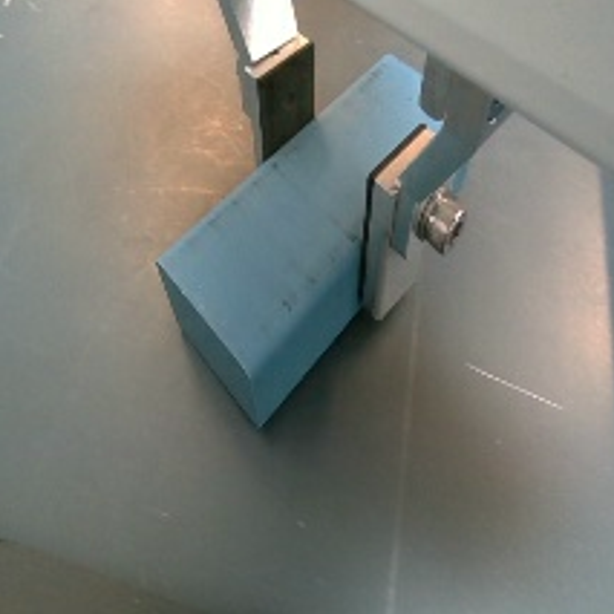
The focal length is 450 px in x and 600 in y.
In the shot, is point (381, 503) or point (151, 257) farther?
point (151, 257)

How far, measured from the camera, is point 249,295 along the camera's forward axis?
0.126 m

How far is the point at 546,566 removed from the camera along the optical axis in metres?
0.115

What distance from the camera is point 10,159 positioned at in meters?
0.176

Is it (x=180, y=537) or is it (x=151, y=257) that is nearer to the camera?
(x=180, y=537)

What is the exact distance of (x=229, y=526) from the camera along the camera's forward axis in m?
0.119

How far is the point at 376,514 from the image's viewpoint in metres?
0.120

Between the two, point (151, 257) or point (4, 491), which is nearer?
point (4, 491)

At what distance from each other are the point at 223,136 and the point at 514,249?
4.54 inches

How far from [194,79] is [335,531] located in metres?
0.153

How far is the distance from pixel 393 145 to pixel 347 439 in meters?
0.076

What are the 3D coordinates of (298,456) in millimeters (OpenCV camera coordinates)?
(-2, 32, 127)

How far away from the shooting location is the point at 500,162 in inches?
6.96

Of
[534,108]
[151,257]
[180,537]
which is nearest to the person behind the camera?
[534,108]

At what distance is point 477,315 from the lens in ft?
0.483

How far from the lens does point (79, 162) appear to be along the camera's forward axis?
17.5 cm

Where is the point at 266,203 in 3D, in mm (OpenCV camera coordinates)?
(-13, -24, 141)

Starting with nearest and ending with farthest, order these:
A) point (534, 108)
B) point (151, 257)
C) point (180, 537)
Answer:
point (534, 108)
point (180, 537)
point (151, 257)

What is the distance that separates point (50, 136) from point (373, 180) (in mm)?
138

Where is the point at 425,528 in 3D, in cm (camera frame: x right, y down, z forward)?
(3.2, 4.5, 11.9)

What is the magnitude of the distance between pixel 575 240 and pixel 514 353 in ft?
0.153

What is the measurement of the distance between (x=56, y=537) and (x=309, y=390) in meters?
0.074

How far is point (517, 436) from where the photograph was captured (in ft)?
0.425
